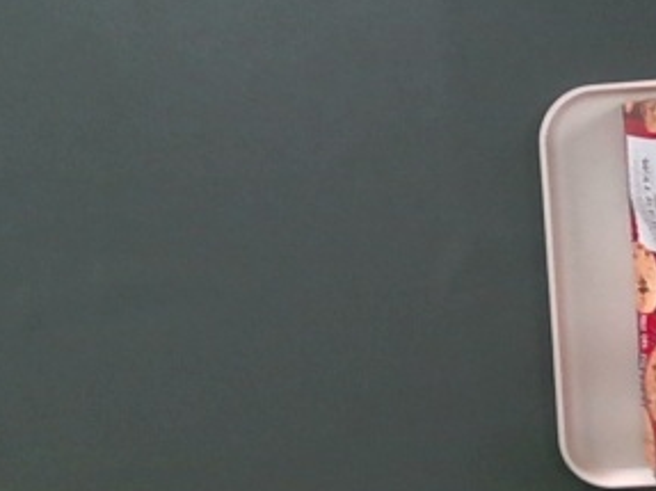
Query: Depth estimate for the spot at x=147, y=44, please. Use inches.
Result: Roughly 23.2in.
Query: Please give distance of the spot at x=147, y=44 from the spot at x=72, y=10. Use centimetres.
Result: Looks like 5.4cm.
